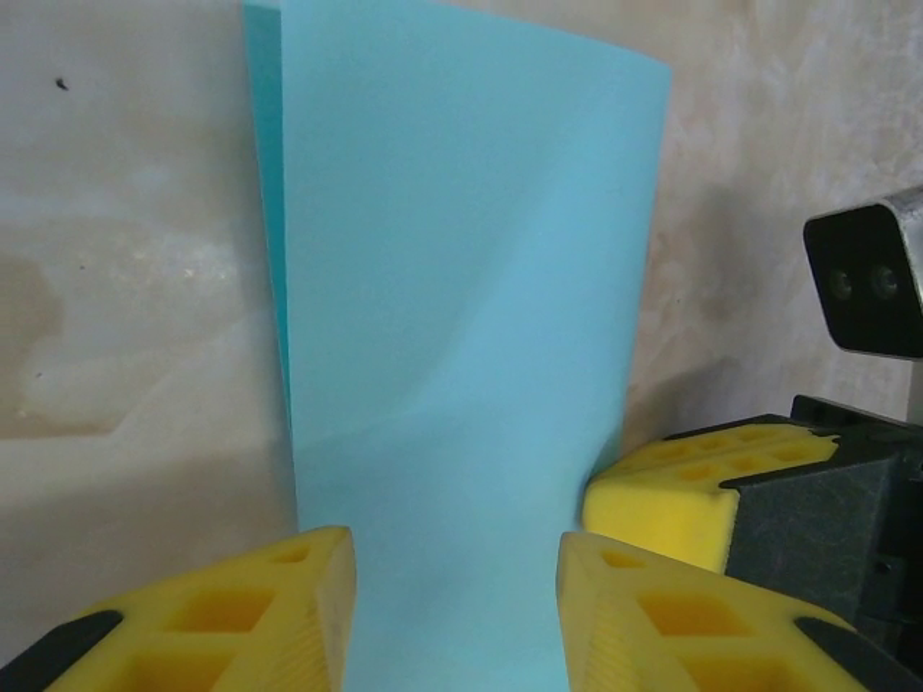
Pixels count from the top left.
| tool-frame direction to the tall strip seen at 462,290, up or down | Up. |
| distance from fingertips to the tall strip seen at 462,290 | 5.1 cm. |
